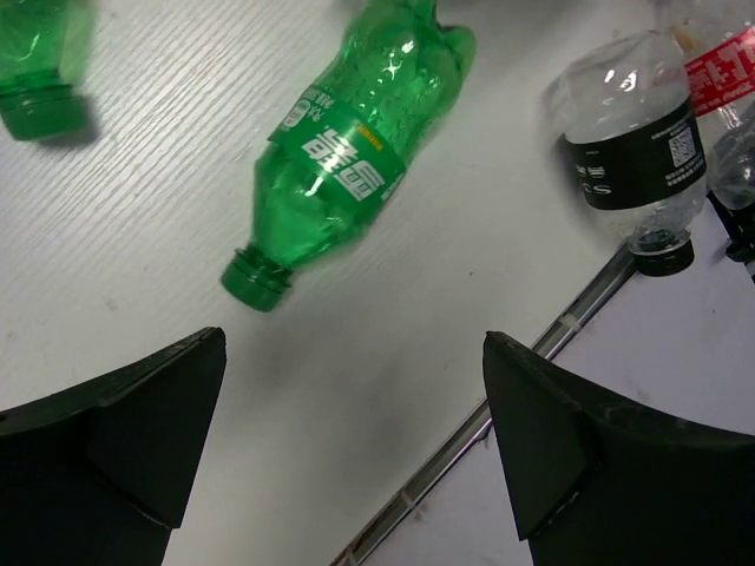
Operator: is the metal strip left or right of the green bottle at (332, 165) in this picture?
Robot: right
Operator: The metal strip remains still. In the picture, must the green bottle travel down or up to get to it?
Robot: down
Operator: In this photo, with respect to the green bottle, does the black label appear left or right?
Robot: right
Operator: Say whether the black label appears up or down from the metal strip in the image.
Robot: up
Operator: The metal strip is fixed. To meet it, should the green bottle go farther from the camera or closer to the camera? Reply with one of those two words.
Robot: farther
